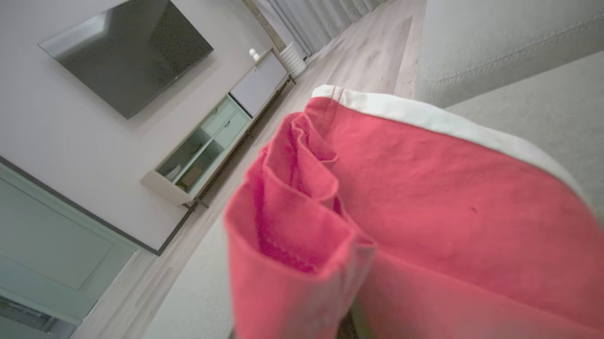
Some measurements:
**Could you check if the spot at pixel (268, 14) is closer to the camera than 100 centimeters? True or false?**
false

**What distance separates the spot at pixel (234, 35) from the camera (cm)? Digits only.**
272.4

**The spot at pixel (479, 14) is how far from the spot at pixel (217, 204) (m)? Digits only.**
1.751

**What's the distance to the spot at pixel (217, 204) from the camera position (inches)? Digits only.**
70.1

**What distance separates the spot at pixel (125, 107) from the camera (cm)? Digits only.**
178.3

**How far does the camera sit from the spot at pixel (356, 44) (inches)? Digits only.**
87.1

